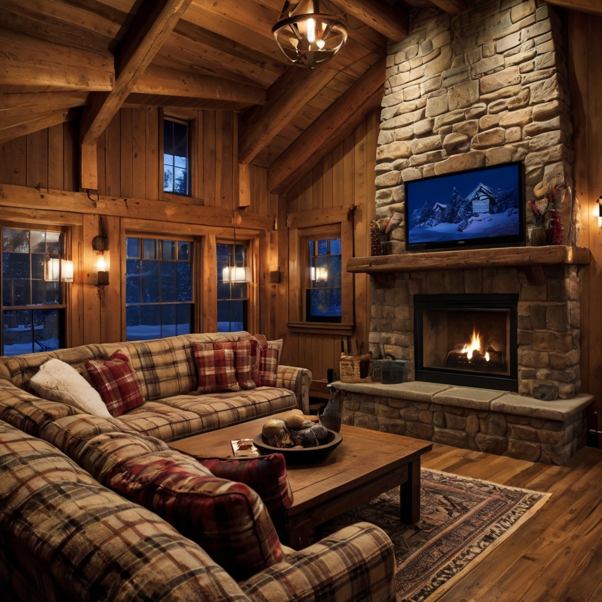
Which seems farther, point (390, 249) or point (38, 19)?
point (390, 249)

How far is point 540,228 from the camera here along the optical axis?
4.12m

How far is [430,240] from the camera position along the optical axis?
493 centimetres

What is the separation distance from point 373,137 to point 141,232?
2740 mm

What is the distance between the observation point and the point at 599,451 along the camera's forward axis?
14.0 feet

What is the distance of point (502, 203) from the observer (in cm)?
447

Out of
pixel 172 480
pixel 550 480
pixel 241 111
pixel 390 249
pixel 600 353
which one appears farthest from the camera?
pixel 241 111

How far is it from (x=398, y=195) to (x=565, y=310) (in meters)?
1.89

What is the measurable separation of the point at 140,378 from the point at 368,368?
2387mm

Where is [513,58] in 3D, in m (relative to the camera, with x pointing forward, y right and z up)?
(4.44, 1.77, 2.02)

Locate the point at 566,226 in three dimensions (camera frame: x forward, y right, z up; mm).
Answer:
(4176, 2078, 582)

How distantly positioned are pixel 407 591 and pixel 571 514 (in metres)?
1.35

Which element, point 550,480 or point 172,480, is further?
point 550,480

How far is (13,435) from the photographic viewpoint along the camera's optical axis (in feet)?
5.08

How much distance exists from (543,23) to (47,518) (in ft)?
15.7

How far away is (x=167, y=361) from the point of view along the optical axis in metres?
4.24

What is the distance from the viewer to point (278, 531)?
6.88 ft

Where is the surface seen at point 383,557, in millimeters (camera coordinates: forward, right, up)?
(1460, 224, -701)

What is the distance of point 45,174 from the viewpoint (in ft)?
15.6

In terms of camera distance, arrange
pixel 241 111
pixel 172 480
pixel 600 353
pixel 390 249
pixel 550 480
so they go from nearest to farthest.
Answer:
1. pixel 172 480
2. pixel 550 480
3. pixel 600 353
4. pixel 390 249
5. pixel 241 111

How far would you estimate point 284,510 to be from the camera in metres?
1.71

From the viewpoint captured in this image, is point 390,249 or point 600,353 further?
point 390,249

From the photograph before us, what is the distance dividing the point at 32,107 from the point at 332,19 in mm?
2423
